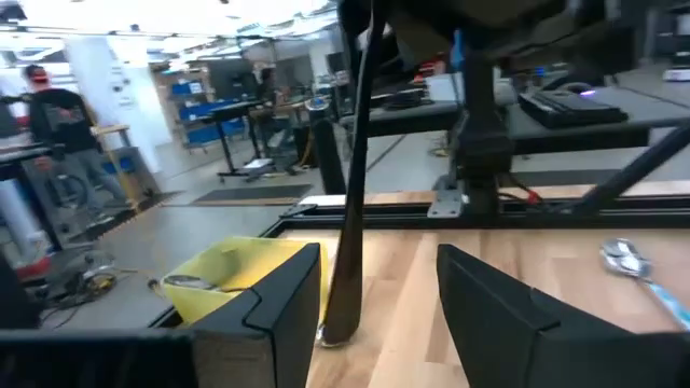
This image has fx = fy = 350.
[INFO] jaw tip to the spoon located at (x=626, y=263) distance (millimetres): 416
